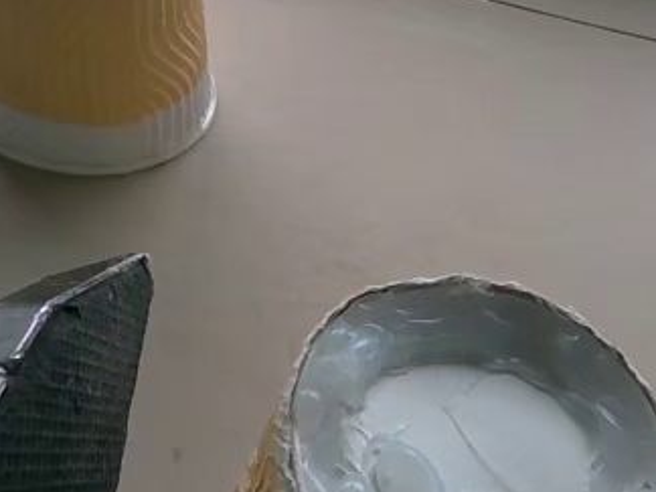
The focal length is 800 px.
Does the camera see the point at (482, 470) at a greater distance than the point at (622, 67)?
No

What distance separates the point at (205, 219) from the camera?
0.213 m

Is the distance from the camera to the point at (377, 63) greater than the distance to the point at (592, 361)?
Yes

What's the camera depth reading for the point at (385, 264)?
0.212 m

